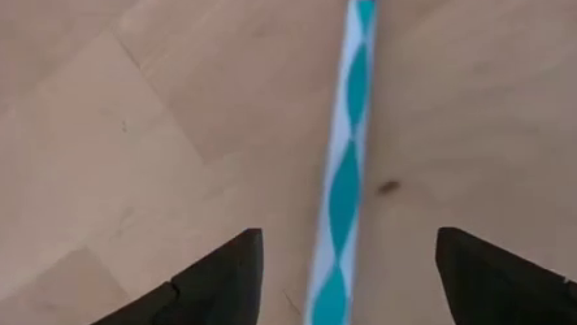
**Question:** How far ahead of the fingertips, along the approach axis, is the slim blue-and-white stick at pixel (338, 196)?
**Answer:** 27 mm.

